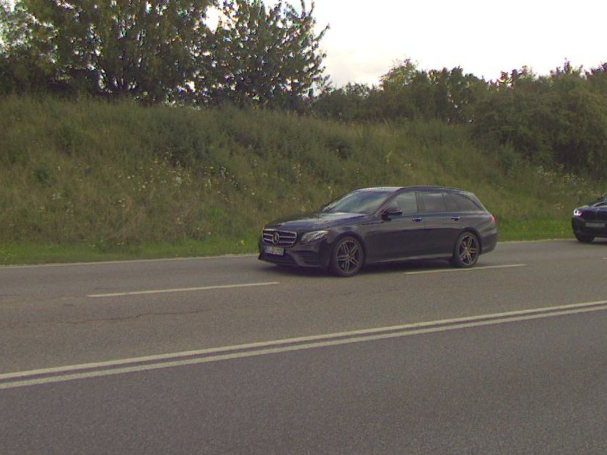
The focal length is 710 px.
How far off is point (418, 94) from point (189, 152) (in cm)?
1787

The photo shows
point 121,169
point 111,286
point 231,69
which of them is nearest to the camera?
point 111,286

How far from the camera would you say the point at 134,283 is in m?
9.82

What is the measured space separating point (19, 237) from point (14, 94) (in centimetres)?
745

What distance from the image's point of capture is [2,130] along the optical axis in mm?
19061

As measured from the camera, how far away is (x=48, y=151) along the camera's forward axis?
1819 cm

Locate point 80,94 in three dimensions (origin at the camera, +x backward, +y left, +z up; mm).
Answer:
(-24966, 8156, 4660)

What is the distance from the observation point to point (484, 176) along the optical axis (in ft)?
94.7

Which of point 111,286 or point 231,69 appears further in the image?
point 231,69

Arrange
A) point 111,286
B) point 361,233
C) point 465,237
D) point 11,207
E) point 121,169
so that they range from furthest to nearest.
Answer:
point 121,169
point 11,207
point 465,237
point 361,233
point 111,286

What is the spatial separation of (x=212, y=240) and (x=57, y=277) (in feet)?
23.2

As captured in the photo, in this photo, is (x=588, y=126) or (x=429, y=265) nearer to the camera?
(x=429, y=265)

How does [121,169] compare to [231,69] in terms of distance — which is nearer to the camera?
[121,169]

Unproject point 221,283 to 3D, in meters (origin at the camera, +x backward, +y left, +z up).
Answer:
(-10.13, 1.18, -0.76)

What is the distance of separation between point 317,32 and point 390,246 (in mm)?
21602

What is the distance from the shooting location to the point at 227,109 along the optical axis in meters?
24.4

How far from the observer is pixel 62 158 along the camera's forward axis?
745 inches

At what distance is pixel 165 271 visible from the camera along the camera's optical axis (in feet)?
36.8

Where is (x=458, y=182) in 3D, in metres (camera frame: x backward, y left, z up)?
(-27.18, -5.60, 1.64)

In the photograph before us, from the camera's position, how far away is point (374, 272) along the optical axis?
11.8 m

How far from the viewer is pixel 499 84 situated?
106 feet

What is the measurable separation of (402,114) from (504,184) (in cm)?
483

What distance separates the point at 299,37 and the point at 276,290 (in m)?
23.0
